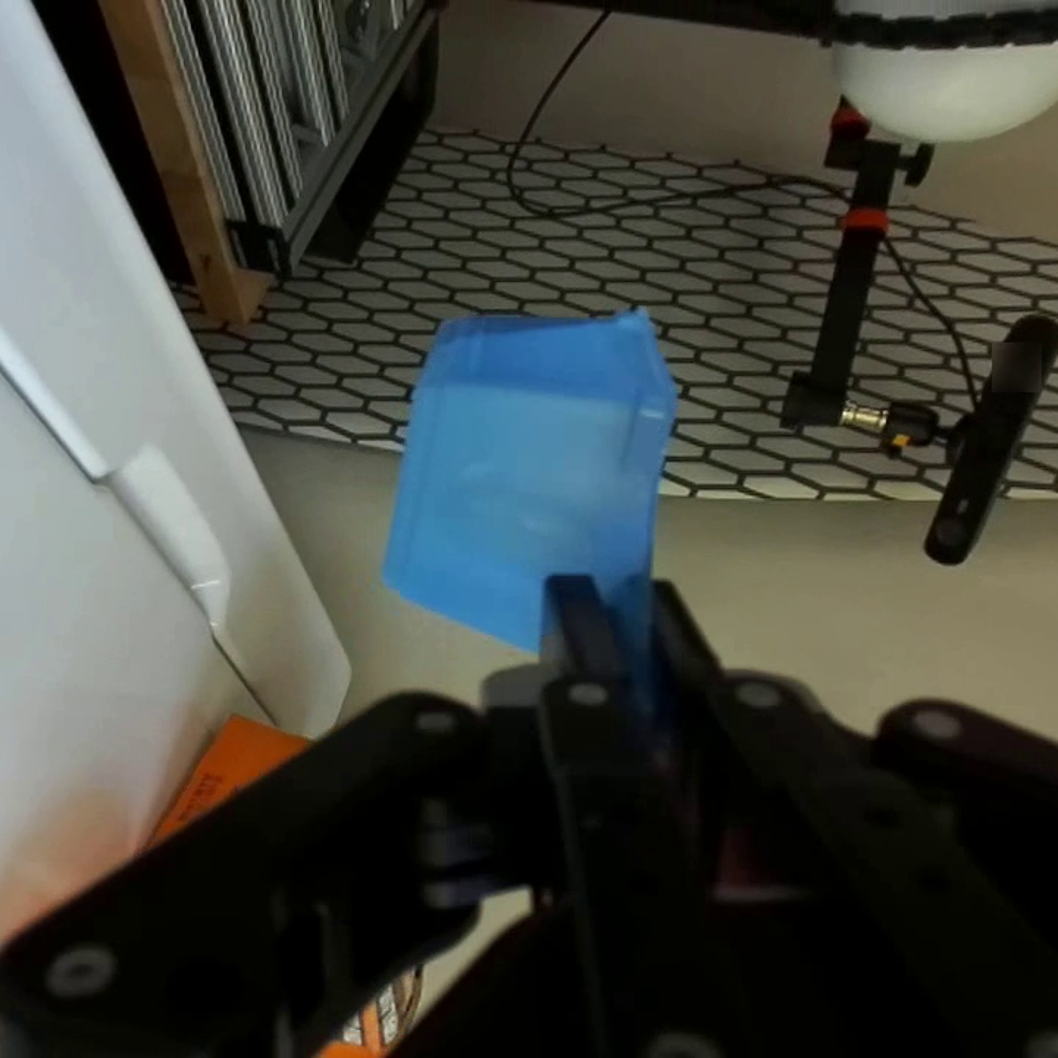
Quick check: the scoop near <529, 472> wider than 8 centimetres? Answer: no
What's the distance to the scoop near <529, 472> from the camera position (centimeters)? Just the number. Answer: 17.7
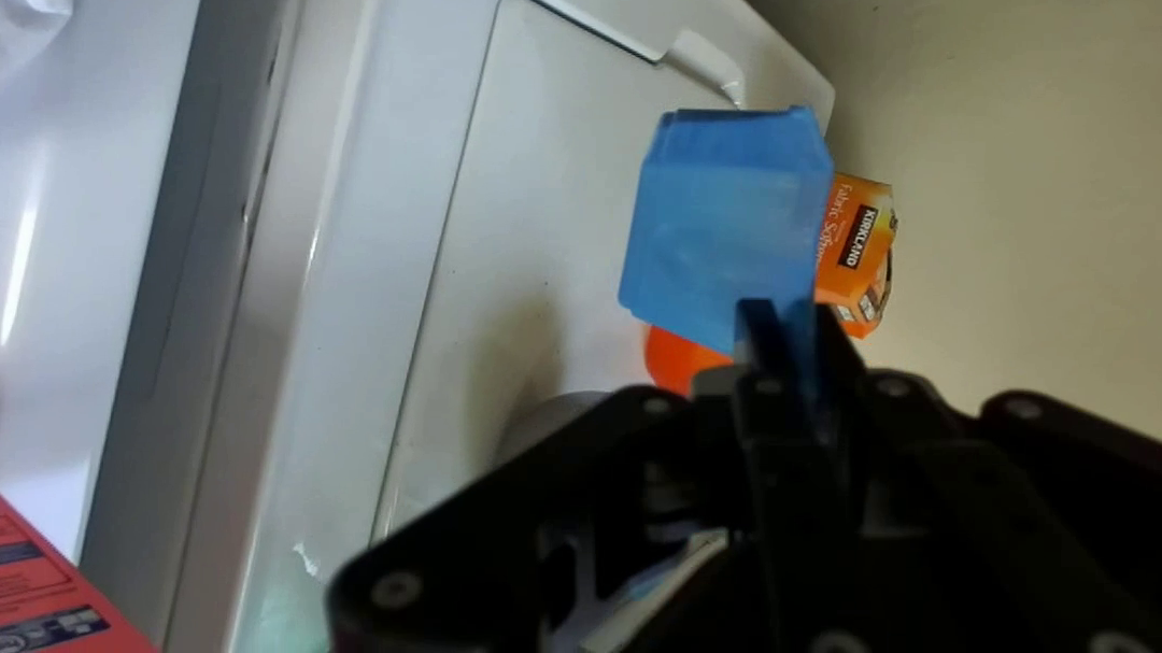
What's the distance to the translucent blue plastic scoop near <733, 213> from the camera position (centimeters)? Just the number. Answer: 17.7
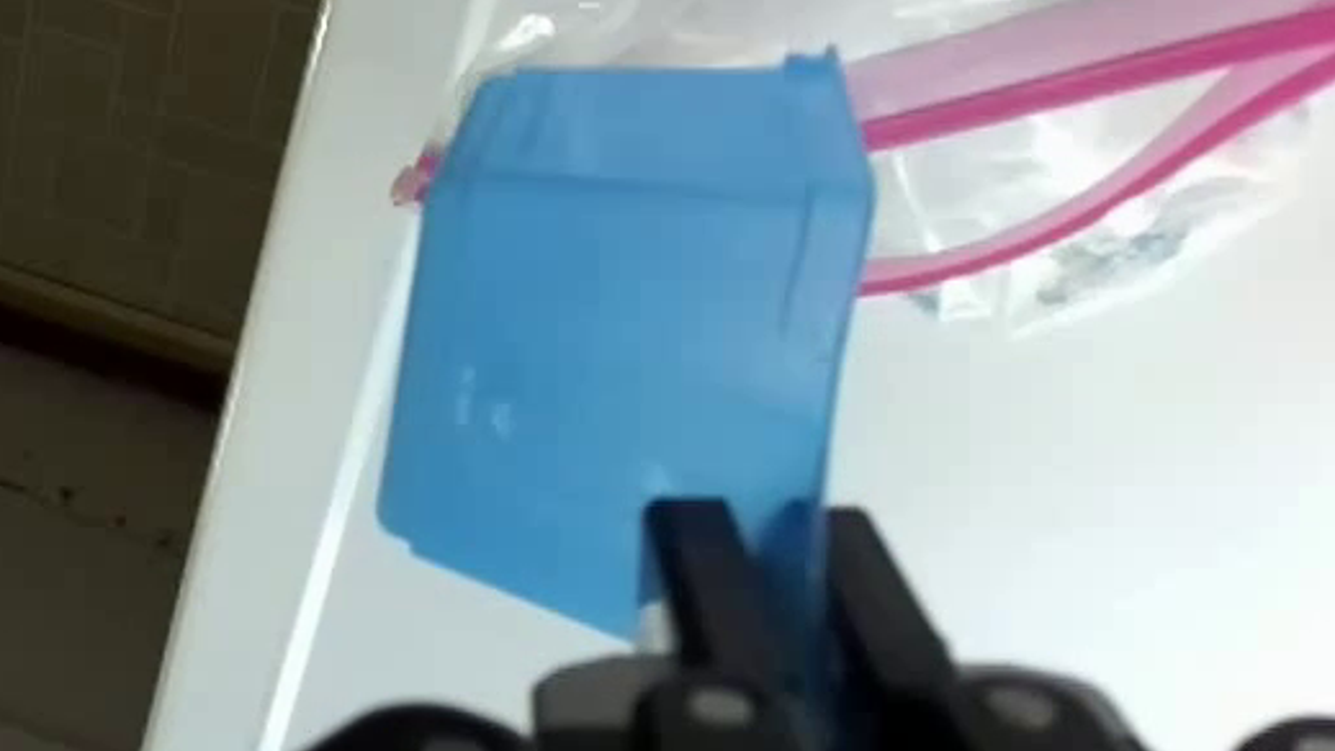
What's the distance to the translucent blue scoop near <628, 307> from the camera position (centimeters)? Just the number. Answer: 17.2
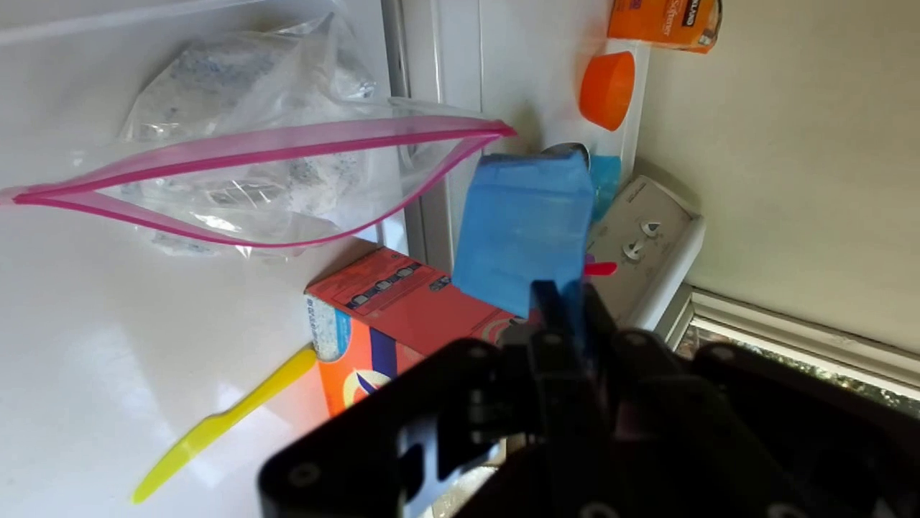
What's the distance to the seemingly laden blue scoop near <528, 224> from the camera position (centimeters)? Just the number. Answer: 18.2
